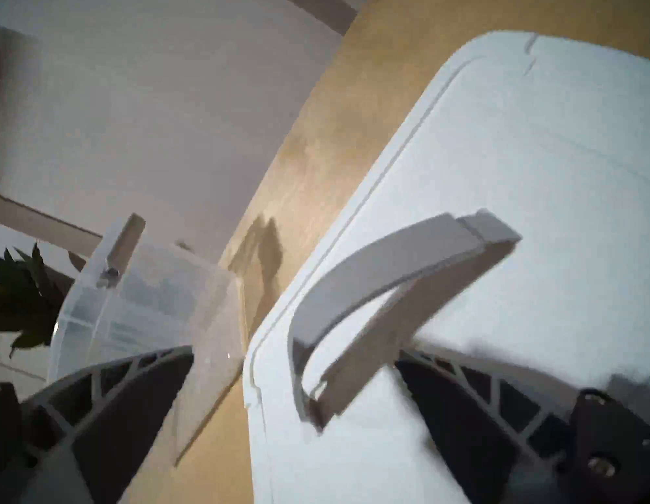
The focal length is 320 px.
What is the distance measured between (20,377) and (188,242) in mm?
1667

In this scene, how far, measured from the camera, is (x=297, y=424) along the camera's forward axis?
0.580ft

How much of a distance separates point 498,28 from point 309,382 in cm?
23.5

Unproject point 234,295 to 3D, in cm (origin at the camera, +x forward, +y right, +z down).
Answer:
(36.5, -10.6, 5.1)

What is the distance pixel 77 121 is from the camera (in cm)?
116.9

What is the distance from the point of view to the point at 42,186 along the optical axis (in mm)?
1253

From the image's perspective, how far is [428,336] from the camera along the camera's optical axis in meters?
0.13

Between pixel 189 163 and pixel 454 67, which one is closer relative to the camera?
pixel 454 67

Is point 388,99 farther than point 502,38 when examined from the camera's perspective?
Yes

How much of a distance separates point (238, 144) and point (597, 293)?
148.6 cm

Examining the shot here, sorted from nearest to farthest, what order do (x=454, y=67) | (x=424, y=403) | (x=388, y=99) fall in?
(x=424, y=403), (x=454, y=67), (x=388, y=99)

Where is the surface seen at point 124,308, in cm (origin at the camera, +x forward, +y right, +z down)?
(24.5, -16.8, 4.7)

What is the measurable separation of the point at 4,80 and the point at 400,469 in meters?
1.83

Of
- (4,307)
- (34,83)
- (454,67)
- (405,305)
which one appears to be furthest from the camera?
(34,83)

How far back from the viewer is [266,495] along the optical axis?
0.17 meters

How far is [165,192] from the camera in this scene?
1435mm

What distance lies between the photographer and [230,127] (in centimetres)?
134.5

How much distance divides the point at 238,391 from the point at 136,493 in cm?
51.6

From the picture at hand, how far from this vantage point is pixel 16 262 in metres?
1.18

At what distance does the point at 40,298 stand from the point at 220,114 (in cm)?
107.0

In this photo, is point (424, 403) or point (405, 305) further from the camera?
point (405, 305)

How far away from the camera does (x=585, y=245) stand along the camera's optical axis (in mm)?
91

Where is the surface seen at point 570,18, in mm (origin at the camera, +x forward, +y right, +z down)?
(125, 120, -112)
